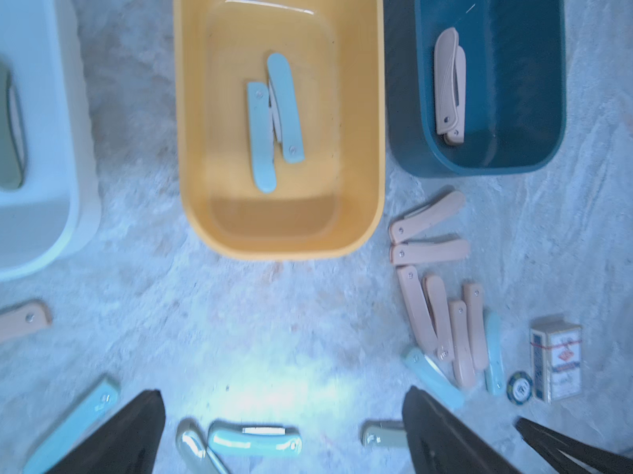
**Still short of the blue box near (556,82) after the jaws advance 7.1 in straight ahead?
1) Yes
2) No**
1) Yes

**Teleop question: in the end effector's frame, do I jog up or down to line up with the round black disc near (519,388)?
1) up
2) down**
2) down

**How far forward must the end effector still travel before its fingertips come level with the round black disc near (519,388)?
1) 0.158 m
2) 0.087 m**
1) 0.158 m

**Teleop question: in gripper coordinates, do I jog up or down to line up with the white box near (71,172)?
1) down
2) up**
2) up

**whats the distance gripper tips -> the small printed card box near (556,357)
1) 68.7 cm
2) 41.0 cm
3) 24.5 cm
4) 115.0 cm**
2) 41.0 cm

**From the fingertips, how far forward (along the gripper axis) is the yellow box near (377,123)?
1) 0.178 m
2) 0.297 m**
1) 0.178 m

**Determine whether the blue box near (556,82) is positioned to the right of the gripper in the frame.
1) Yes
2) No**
1) Yes

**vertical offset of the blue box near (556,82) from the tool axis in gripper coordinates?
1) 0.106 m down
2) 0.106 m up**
2) 0.106 m up

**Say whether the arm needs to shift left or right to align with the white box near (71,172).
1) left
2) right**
1) left

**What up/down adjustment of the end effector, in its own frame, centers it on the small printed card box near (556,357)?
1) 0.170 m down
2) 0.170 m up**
1) 0.170 m down

